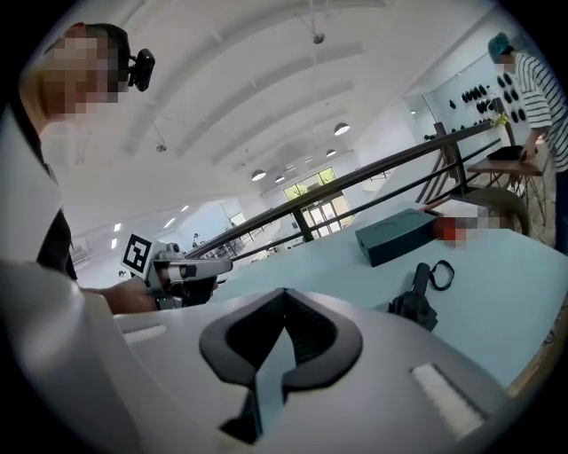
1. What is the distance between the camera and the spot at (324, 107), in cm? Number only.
374.4
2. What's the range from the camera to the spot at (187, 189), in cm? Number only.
361.9
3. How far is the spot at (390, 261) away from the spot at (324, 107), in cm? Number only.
548.0
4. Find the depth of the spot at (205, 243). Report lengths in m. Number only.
1.104
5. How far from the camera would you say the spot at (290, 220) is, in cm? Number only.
810.6
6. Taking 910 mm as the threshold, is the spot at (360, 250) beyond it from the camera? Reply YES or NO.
NO
